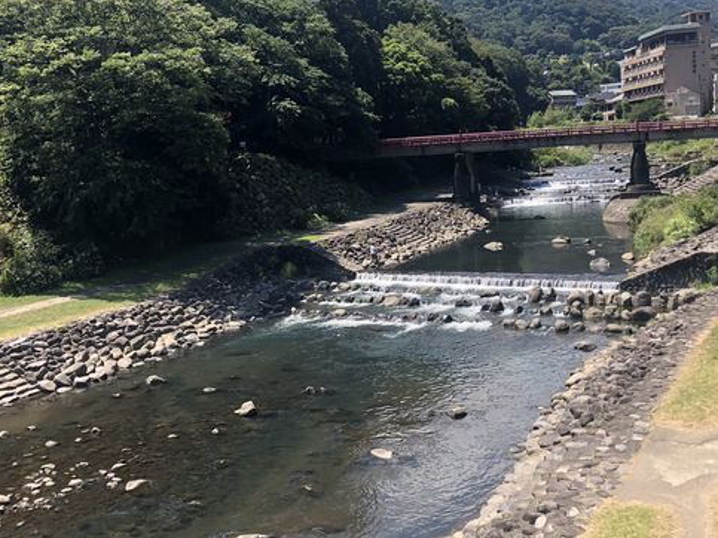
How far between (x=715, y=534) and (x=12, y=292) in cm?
2781

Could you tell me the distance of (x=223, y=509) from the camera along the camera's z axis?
50.0 feet

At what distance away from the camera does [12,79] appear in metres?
33.0

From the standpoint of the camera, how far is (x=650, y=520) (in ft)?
35.6

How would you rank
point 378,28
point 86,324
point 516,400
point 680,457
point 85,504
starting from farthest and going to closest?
point 378,28 → point 86,324 → point 516,400 → point 85,504 → point 680,457

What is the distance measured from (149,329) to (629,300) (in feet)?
58.4

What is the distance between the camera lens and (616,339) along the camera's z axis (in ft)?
78.9

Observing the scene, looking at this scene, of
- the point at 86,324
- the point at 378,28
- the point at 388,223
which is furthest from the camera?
the point at 378,28

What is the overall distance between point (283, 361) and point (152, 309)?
6799 mm

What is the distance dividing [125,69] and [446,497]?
24758mm

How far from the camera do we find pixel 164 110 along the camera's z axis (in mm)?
34502

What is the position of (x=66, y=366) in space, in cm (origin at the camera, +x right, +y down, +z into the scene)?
(-941, 313, 2447)

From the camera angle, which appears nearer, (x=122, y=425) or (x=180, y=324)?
(x=122, y=425)

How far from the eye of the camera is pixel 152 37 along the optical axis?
34.8 metres

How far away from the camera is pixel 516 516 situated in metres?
12.0

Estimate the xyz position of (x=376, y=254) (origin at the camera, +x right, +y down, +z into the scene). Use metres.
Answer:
(1.01, -0.79, 40.64)

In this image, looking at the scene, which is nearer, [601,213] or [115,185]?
[115,185]

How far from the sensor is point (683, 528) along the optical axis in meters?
10.5

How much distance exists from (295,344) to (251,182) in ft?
65.5

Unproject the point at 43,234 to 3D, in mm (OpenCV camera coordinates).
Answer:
(-13648, -1539, 32888)

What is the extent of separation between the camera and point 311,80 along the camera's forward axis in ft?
169

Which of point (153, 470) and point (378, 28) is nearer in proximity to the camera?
point (153, 470)

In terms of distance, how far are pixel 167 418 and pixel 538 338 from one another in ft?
40.9
